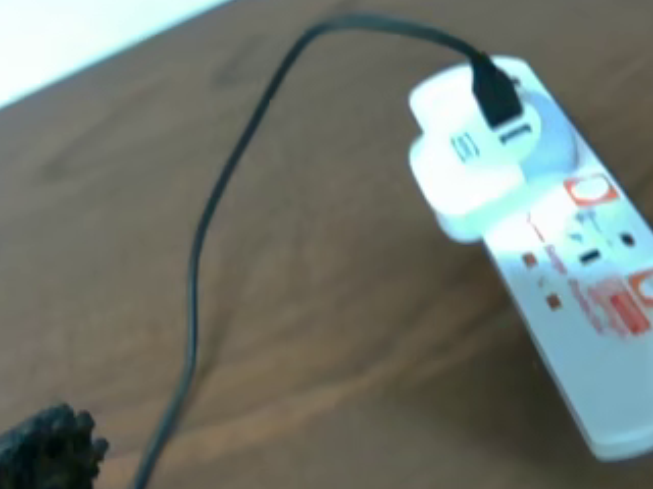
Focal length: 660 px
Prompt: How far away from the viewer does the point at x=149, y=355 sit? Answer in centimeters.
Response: 35.7 cm

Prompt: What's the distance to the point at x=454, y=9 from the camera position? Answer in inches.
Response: 16.4 in

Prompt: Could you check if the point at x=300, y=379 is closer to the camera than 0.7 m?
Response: yep

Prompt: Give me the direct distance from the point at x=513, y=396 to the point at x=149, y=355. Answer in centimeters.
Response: 18.8 cm

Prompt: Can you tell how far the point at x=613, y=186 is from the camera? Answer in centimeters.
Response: 28.2 cm

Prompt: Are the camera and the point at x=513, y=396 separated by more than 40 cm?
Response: nope

